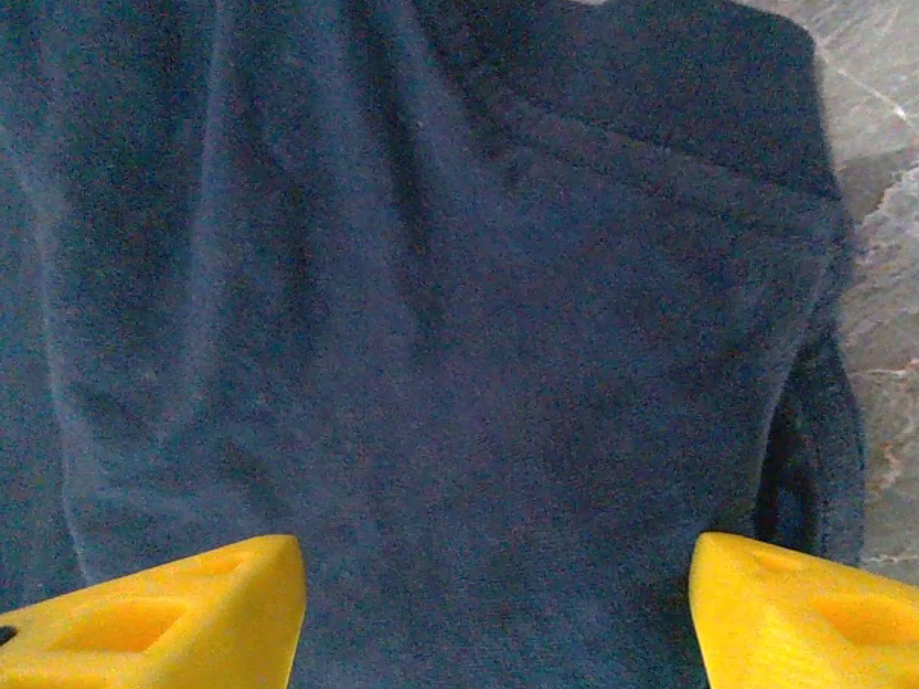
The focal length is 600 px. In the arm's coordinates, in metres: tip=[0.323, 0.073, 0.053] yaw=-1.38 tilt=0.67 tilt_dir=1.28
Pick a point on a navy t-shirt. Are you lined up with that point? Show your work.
Navy t-shirt: pixel (442, 281)
Going straight down, the gripper lands at: (554, 518)
Offset right in the picture ≈ -0.022 m
Offset up in the picture ≈ 0.042 m
Picture right, in the arm's axes = (cos(yaw), sin(yaw)) = (cos(-1.38), sin(-1.38)) = (0.190, -0.982)
Picture up, in the arm's axes = (-sin(yaw), cos(yaw)) = (0.982, 0.190)
Move = offset right · picture right + offset up · picture up = -0.022 · (0.190, -0.982) + 0.042 · (0.982, 0.190) = (0.037, 0.030) m
Target = tip + move = (0.323, 0.073) + (0.037, 0.030) = (0.360, 0.103) m
Length of the move = √(0.037² + 0.030²) = 0.048 m
Lined up (within 0.02 m)? 0.048 ≥ 0.02, so no
